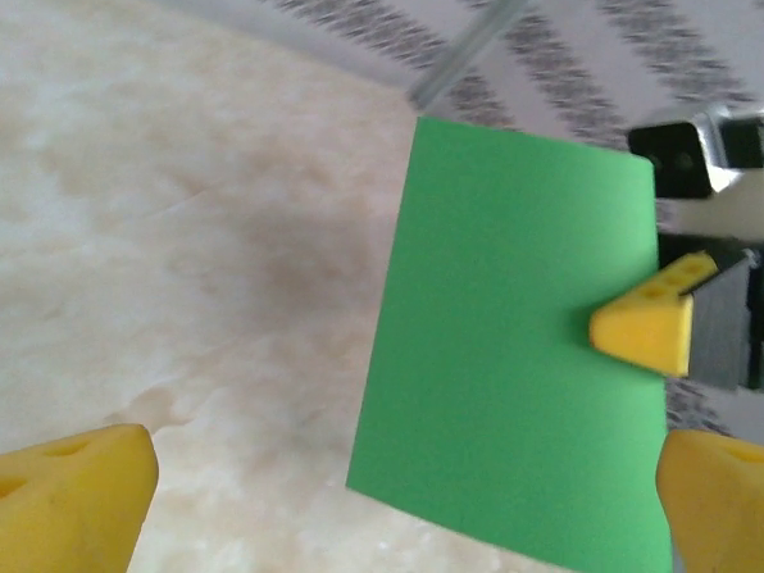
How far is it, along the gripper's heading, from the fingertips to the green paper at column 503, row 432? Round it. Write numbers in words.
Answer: four inches
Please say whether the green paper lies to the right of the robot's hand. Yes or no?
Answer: yes
